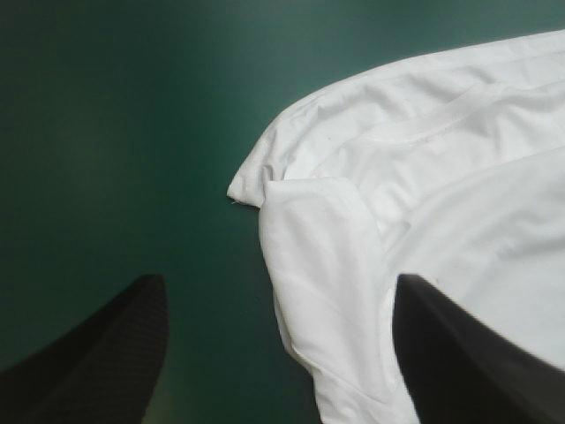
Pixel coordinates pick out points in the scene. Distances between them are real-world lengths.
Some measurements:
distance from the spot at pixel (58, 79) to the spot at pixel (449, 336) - 48.6cm
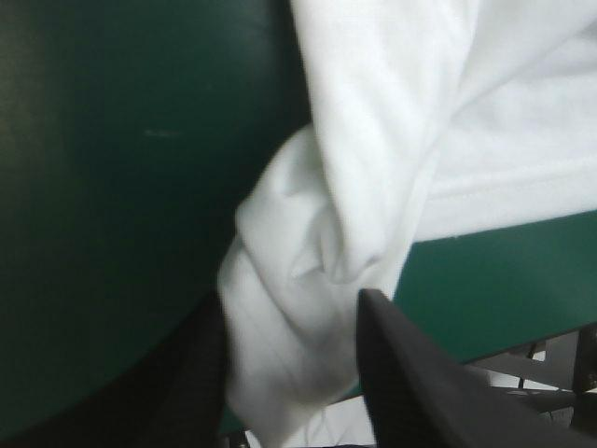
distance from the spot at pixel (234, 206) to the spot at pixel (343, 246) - 4.1cm
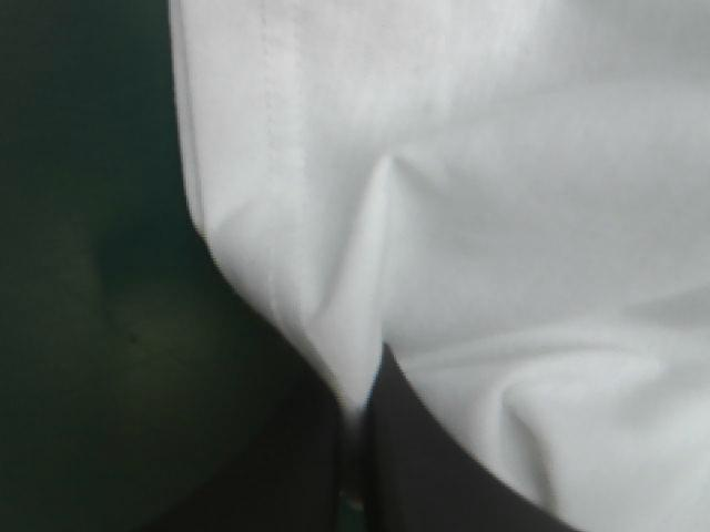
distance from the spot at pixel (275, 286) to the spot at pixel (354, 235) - 1.9cm
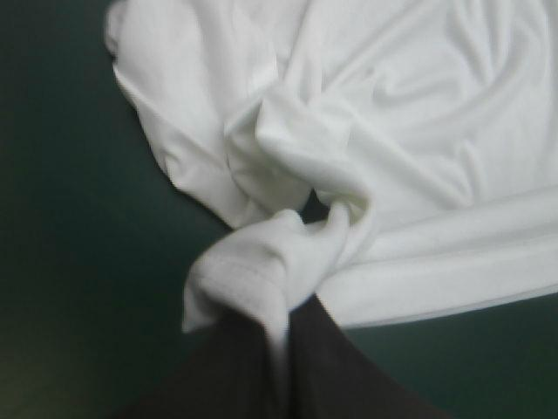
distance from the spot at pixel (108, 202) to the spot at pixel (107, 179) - 1.5cm
